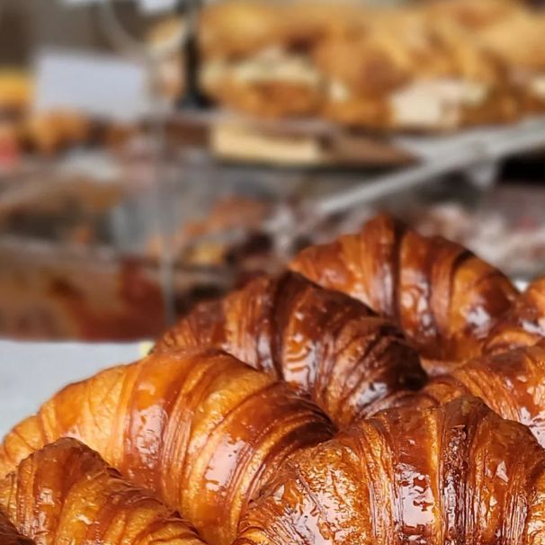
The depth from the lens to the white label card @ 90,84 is 1.397 metres.
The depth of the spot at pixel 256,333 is 0.928 metres.
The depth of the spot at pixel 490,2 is 1.640 metres.
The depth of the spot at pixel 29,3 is 1.770 metres.
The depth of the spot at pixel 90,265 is 1.389 metres.
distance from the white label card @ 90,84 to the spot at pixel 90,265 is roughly 0.134 metres
